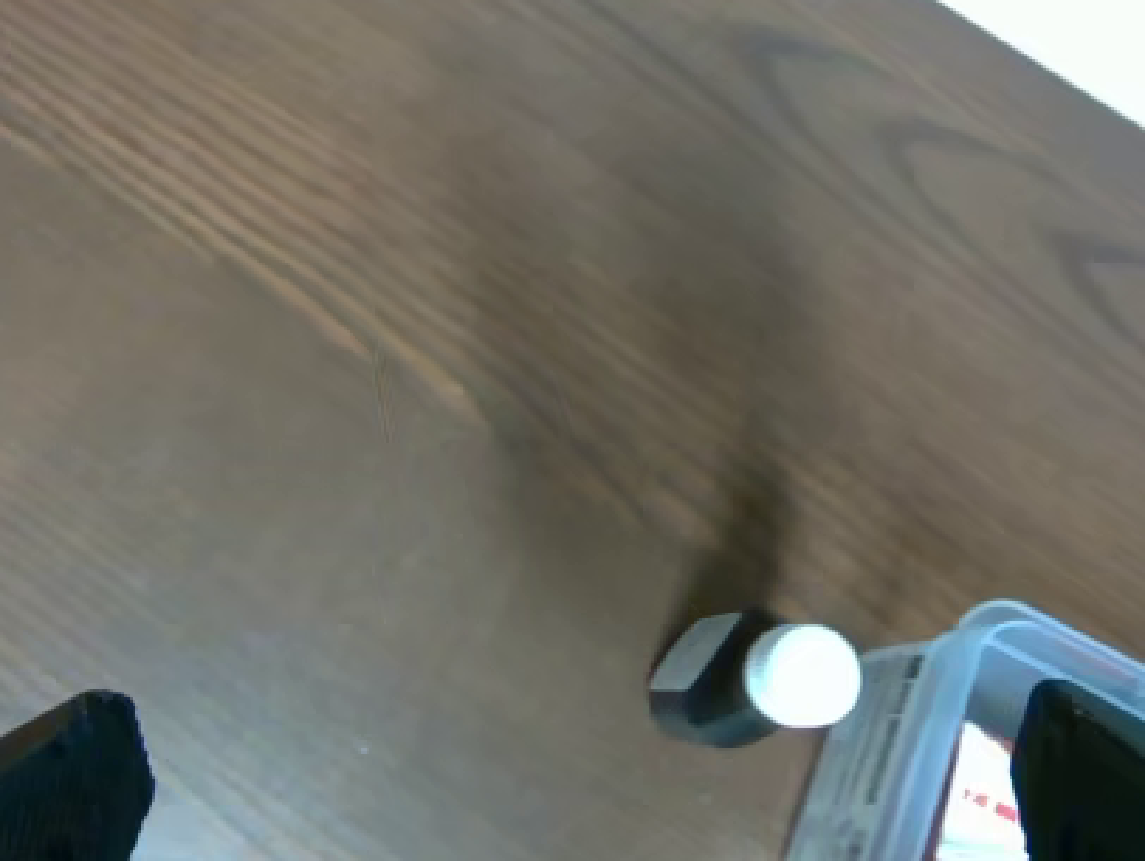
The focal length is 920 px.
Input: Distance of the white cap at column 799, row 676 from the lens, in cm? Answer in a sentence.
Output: In camera coordinates, the white cap at column 799, row 676 has a depth of 27.1 centimeters.
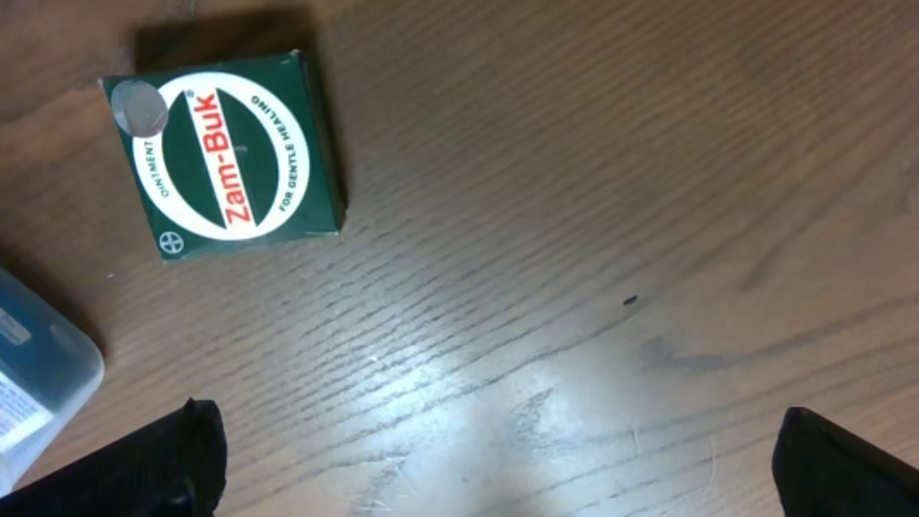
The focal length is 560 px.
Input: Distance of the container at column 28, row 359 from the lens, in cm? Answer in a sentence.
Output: In camera coordinates, the container at column 28, row 359 has a depth of 20.2 centimeters.
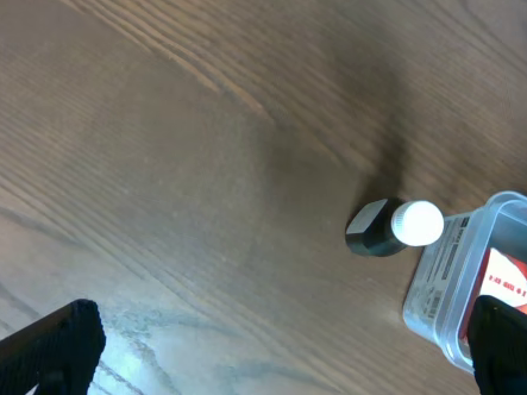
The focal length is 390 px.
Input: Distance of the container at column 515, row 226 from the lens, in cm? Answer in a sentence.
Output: In camera coordinates, the container at column 515, row 226 has a depth of 31.7 centimeters.
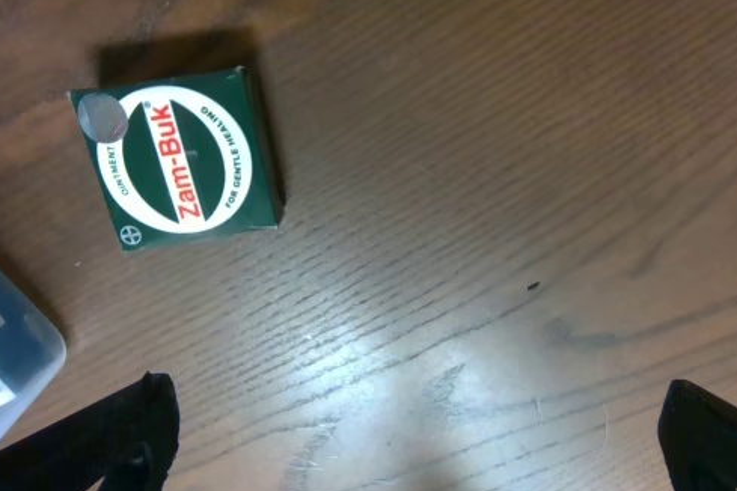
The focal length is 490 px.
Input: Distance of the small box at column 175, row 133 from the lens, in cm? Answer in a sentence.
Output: In camera coordinates, the small box at column 175, row 133 has a depth of 17.6 centimeters.
